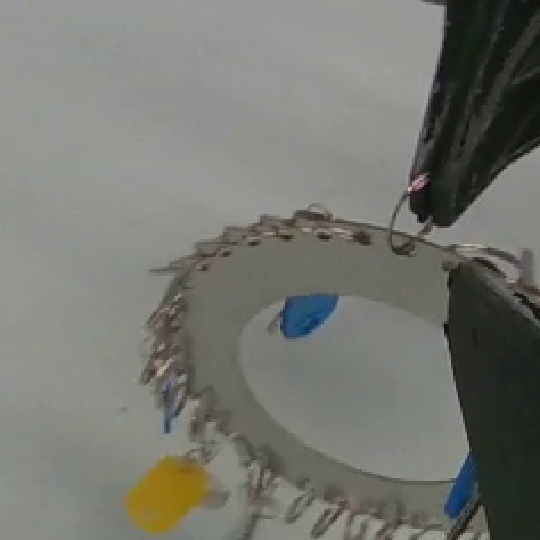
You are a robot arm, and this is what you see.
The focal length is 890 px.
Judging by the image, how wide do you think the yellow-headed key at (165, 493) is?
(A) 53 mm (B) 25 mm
B
